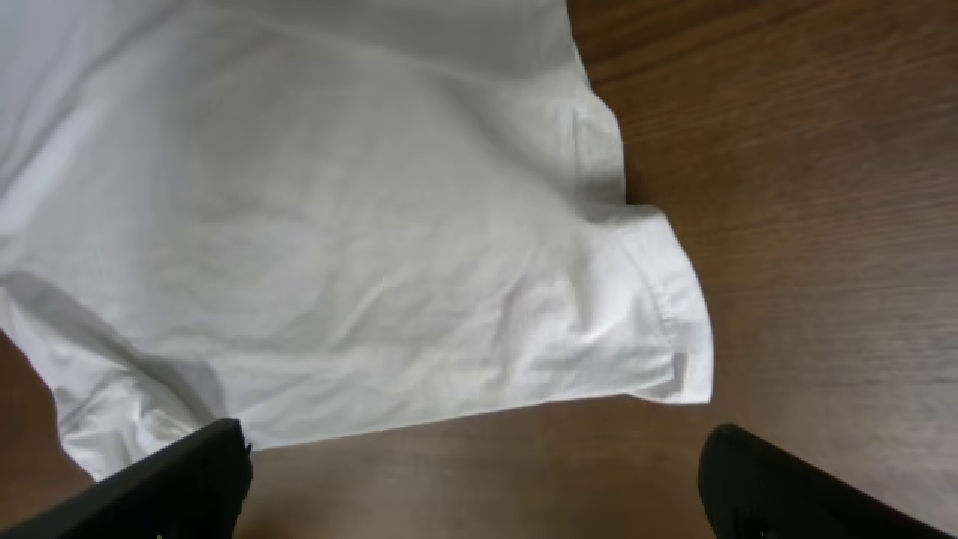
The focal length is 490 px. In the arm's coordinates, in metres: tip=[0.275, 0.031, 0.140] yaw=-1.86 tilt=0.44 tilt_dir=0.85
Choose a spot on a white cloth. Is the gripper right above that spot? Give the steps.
White cloth: at (331, 252)
Going straight down, the gripper lands at: (598, 275)
Gap right in the picture ≈ -0.157 m
Gap up in the picture ≈ -0.005 m, ignoring height (the point only appears above the landing spot because of the viewpoint)
Picture right, in the arm's axes = (cos(yaw), sin(yaw)) = (cos(-1.86), sin(-1.86)) = (-0.285, -0.958)
Picture up, in the arm's axes = (-sin(yaw), cos(yaw)) = (0.958, -0.285)
Move = gap right · picture right + gap up · picture up = -0.157 · (-0.285, -0.958) + (-0.005) · (0.958, -0.285) = (0.040, 0.152) m
Target = tip + move = (0.275, 0.031) + (0.040, 0.152) = (0.315, 0.183) m
Distance to move = √(0.040² + 0.152²) = 0.157 m
Lined up (within 0.02 m)? 0.157 ≥ 0.02, so no
